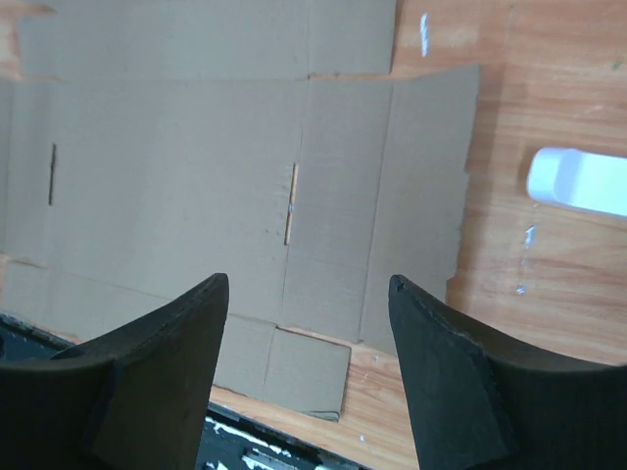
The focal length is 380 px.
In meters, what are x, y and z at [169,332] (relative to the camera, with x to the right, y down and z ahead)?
(-0.033, 0.024, 0.090)

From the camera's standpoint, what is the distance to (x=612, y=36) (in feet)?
0.68

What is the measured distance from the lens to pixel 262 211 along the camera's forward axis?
287 mm

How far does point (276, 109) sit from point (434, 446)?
0.24 m

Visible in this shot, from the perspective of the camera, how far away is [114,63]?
33.5 centimetres

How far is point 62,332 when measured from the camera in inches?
14.54

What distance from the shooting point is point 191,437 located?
0.11 m

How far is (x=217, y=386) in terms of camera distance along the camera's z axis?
0.31 metres

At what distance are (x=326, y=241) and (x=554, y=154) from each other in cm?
14.5

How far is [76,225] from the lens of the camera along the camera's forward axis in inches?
14.03

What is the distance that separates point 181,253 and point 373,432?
0.20 metres

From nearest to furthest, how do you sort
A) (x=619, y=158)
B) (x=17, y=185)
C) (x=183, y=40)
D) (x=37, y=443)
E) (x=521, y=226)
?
(x=37, y=443) < (x=619, y=158) < (x=521, y=226) < (x=183, y=40) < (x=17, y=185)

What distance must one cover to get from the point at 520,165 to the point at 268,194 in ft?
0.55

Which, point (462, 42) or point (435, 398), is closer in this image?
point (435, 398)

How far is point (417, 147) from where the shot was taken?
0.25 meters

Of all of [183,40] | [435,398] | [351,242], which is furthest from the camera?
[183,40]

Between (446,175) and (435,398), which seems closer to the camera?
(435,398)

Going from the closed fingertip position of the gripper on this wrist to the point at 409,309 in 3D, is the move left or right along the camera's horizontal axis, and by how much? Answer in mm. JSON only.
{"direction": "right", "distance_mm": 37}

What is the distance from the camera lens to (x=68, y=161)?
0.36 metres

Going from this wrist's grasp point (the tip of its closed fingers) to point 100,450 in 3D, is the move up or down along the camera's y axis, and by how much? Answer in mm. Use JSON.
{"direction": "down", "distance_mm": 18}

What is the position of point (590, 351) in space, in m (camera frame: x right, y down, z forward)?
(0.160, 0.068, 0.216)

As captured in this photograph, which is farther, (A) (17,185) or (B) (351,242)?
(A) (17,185)

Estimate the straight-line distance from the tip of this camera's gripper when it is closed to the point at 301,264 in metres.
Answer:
0.13

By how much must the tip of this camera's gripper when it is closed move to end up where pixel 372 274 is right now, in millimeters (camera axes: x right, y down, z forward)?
(48, 9, 110)

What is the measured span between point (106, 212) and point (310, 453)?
0.27 meters

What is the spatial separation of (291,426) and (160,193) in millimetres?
214

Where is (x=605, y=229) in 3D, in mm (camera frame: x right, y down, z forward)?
(166, -2, 211)
